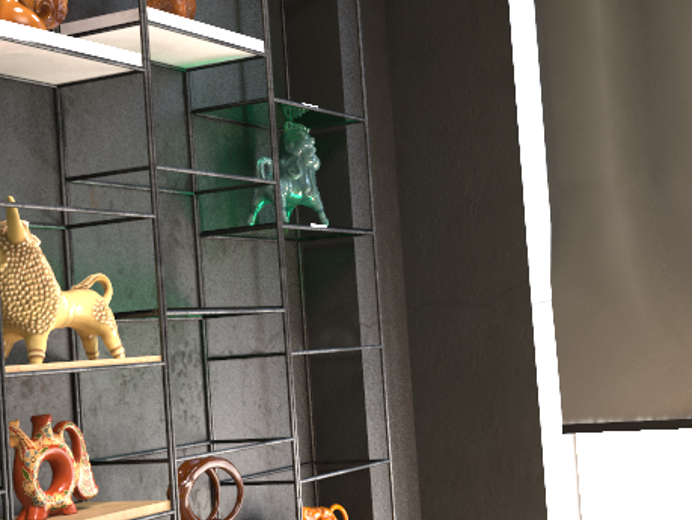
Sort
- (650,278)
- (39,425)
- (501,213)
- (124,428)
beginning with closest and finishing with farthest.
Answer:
1. (39,425)
2. (124,428)
3. (650,278)
4. (501,213)

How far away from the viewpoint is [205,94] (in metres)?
3.78

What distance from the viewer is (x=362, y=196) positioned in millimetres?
4104

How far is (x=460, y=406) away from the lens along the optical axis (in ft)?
13.7

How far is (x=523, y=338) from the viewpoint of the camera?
13.3 ft

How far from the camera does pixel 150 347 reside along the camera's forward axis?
3.47 metres

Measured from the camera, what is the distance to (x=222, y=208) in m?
3.79

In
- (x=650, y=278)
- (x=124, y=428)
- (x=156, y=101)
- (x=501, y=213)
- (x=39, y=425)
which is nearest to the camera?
(x=39, y=425)

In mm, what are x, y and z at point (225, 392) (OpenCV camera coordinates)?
(-328, 366, 3726)

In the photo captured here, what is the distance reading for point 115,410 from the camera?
3342mm

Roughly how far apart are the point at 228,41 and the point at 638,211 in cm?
131

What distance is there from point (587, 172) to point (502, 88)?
1.28 feet

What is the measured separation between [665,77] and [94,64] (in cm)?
167

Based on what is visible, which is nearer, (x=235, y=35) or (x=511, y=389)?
(x=235, y=35)

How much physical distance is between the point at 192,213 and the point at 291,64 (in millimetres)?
726

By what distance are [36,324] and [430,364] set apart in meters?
1.67

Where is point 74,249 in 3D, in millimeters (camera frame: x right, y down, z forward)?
(-640, -24, 3276)

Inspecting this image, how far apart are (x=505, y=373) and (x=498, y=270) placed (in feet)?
1.04

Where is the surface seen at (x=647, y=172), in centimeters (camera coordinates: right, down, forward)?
(89, -26, 387)

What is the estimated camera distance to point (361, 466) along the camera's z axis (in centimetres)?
378

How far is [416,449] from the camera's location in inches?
167

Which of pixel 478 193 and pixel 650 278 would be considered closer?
pixel 650 278

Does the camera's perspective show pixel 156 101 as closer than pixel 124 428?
No
